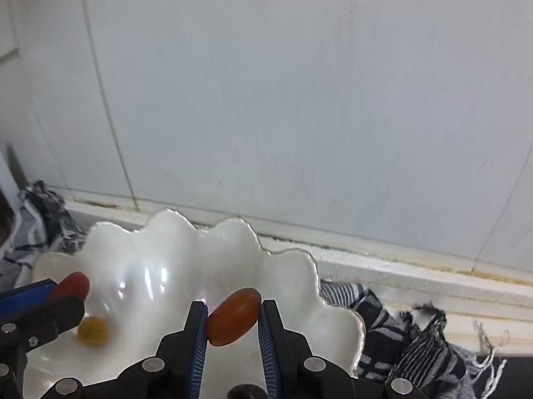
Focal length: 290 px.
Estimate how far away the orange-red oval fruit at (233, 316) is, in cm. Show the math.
Physical span ≈ 1.7 cm
Edges: (220, 303), (248, 331)
Span in the image = sqrt((248 - 220)^2 + (331 - 303)^2) = 40 px
Depth = focal length * physical span / span in the image = 290 * 1.7 / 40 = 12.3 cm
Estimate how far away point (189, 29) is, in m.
0.154
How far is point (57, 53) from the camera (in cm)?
18.6
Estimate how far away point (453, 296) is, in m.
0.213
